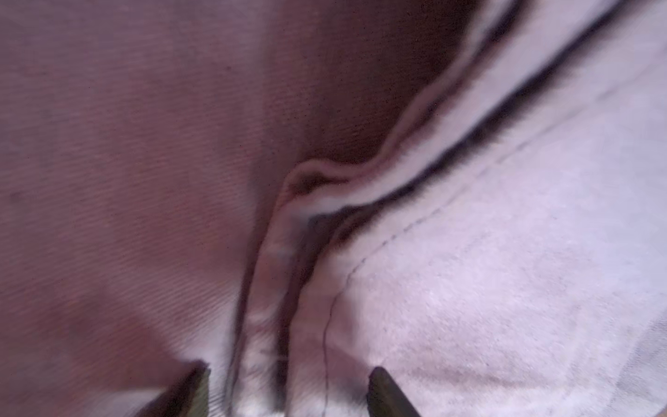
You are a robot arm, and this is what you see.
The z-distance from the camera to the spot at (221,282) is 9 cm.
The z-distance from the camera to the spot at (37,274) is 7 cm.
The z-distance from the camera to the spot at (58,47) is 6 cm.
